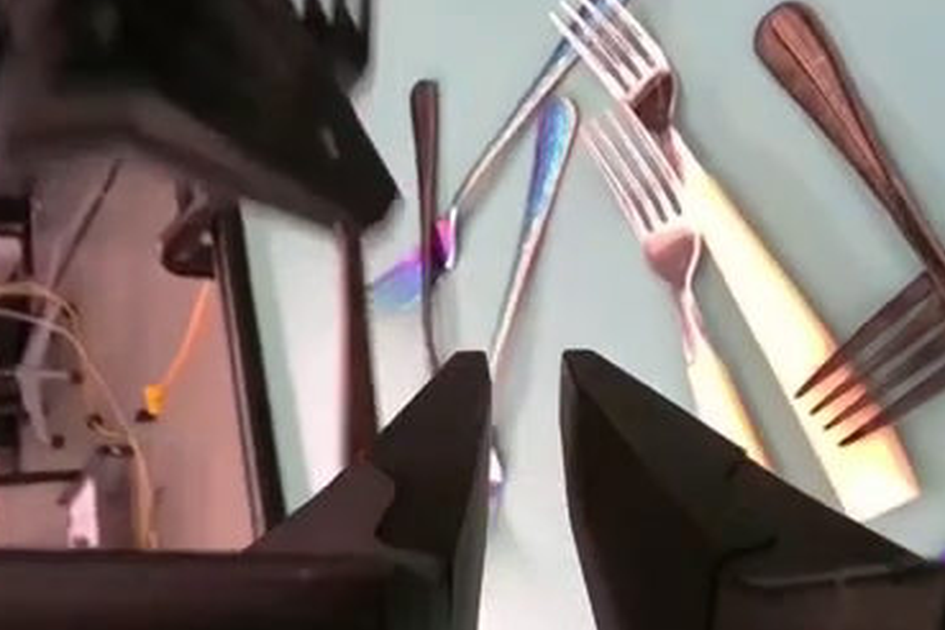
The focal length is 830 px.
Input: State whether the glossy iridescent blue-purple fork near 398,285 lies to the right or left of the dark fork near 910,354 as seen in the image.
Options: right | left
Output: left
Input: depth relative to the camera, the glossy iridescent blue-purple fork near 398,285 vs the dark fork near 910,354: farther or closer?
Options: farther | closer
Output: farther
